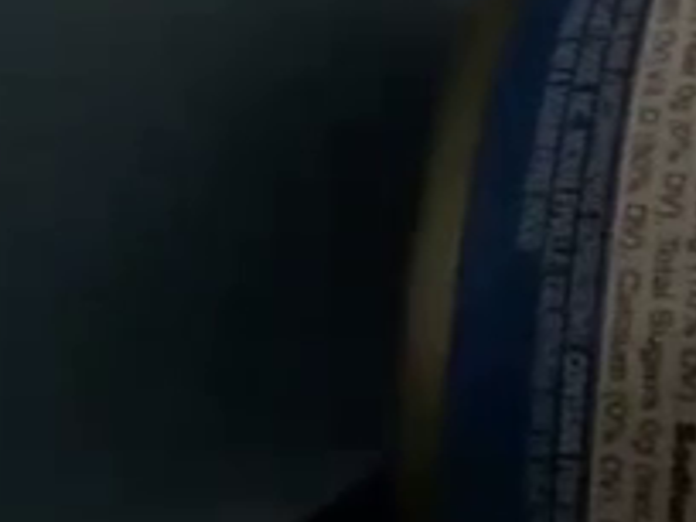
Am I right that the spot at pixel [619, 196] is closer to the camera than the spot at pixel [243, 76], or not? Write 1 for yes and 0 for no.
1
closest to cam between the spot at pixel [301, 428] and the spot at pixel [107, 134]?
The spot at pixel [107, 134]
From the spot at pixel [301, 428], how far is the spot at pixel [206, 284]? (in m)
0.022 m
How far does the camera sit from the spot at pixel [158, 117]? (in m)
0.110 m
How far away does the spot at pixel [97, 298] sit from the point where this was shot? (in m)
0.109 m
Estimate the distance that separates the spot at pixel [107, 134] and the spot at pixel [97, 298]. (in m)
0.015 m
